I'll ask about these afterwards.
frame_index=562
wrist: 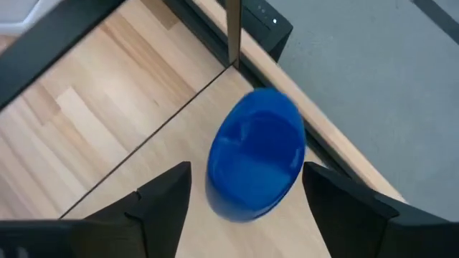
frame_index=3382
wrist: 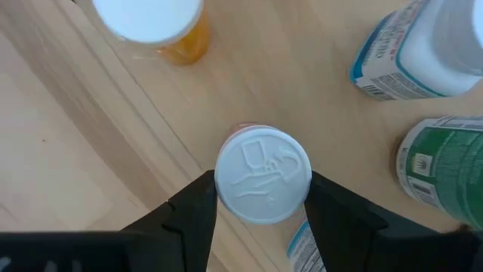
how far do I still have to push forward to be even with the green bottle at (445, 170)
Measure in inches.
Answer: Roughly 0.7 inches
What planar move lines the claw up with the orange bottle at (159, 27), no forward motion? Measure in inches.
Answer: Left 1.7 inches, then up 2.5 inches
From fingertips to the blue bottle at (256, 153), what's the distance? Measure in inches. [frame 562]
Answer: Roughly 0.6 inches
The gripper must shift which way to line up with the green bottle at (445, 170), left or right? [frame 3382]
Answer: Right
